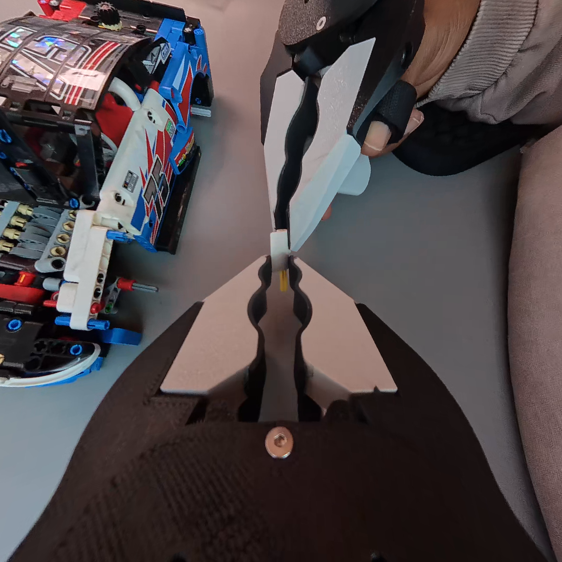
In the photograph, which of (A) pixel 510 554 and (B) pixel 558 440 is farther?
(B) pixel 558 440

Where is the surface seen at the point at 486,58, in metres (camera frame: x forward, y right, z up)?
(0.170, 0.149, 0.160)

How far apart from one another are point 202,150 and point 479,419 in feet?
0.95

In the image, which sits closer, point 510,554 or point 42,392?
point 510,554

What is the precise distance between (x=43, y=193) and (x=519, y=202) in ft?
1.06

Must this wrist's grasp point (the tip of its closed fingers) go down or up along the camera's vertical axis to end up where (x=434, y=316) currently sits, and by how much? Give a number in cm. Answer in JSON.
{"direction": "down", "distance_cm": 4.1}

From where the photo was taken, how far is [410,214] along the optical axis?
20.3 cm

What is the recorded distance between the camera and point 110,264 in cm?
16.3

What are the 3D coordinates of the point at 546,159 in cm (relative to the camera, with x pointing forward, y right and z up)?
(18.6, 20.9, 9.5)

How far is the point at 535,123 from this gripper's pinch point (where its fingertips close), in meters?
0.27

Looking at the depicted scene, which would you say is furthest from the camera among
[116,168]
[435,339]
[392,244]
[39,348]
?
[392,244]

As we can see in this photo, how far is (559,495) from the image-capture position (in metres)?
0.13

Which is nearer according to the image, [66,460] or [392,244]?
[66,460]

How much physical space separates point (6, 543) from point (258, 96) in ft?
1.14

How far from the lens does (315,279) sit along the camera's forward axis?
11.0 centimetres

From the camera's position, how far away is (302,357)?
0.241 feet

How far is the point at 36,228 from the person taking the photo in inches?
5.18

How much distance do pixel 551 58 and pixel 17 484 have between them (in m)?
0.43

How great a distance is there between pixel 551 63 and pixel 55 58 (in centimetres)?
32.7

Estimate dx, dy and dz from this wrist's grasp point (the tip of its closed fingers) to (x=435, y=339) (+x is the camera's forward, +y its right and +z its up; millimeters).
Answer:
(17, 111, -57)

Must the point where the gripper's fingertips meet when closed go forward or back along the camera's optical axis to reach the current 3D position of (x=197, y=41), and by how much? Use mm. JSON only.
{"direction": "forward", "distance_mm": 30}

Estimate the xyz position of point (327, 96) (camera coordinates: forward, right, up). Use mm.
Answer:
(119, 24, 93)

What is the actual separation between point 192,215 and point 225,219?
0.03 metres

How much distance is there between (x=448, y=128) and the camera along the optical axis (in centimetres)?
21.3

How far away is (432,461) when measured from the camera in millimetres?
51

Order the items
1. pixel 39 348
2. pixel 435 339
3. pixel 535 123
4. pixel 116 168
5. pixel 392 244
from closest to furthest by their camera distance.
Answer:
pixel 39 348
pixel 116 168
pixel 435 339
pixel 392 244
pixel 535 123

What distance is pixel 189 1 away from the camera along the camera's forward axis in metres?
0.27
